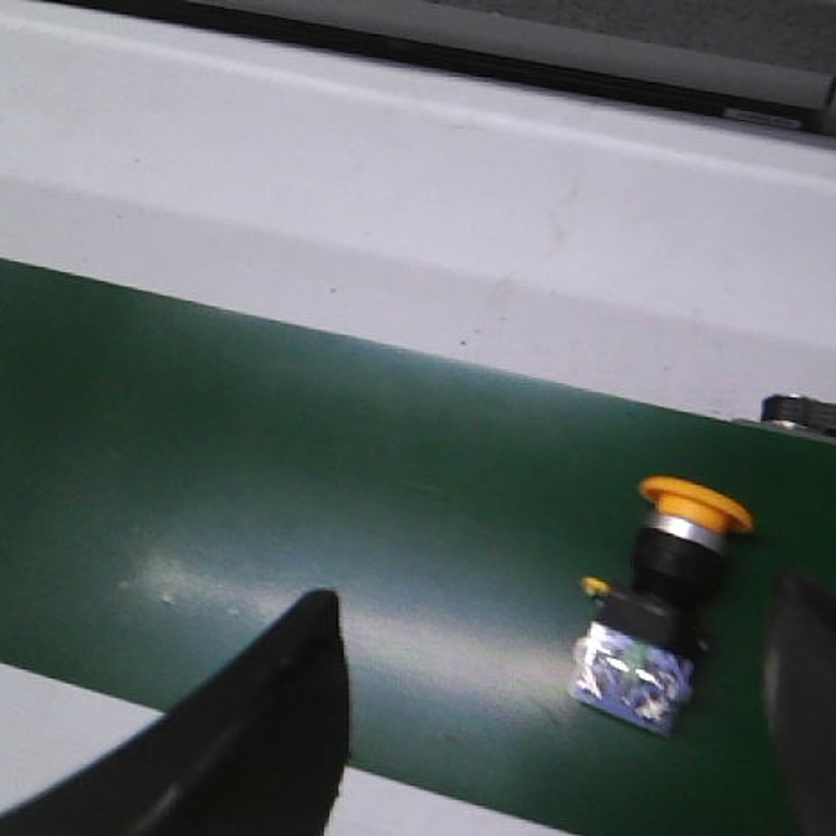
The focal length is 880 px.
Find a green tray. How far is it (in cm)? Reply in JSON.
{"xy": [192, 464], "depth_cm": 32.2}
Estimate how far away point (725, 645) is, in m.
0.290
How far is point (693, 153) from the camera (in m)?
0.443
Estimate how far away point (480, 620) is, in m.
0.296
